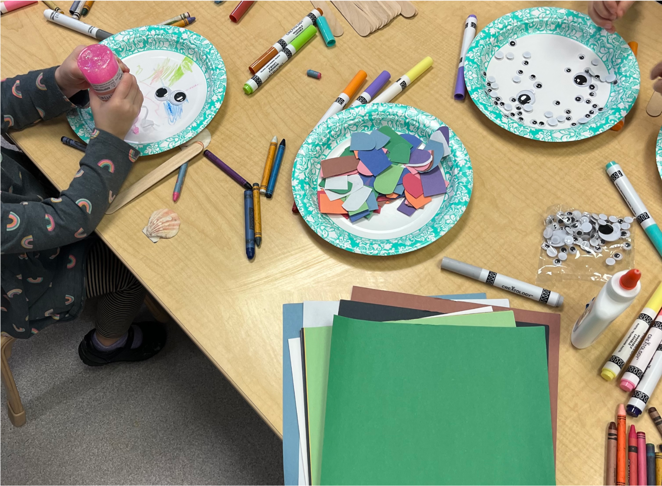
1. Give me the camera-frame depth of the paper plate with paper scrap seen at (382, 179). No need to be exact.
0.82m
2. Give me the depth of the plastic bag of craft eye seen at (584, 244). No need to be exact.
0.78m
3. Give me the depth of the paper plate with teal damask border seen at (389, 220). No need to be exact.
0.81m
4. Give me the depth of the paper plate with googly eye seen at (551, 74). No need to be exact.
0.88m
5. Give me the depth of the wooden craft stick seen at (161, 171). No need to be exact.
0.85m
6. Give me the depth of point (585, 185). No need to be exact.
0.82m
